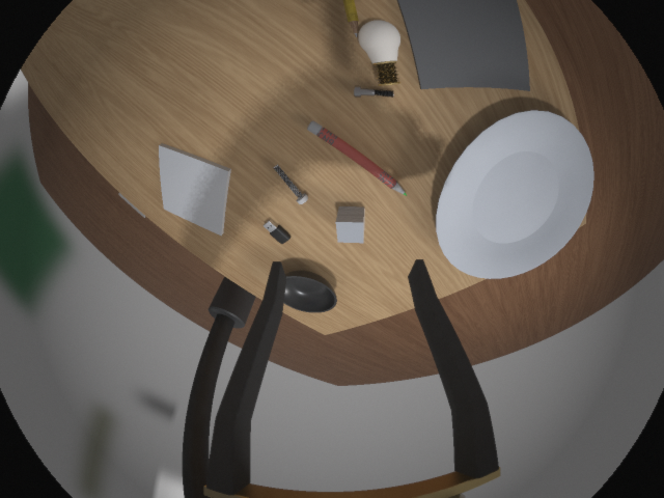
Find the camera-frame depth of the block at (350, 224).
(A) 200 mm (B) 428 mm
(A) 200 mm
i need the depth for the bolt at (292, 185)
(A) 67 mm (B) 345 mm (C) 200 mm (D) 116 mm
(C) 200 mm
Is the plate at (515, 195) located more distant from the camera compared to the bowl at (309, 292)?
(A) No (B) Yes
(A) No
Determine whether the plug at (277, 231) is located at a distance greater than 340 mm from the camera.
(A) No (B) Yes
(A) No
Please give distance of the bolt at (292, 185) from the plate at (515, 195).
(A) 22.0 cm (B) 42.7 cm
(A) 22.0 cm
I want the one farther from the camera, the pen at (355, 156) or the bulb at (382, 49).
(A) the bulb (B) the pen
(B) the pen
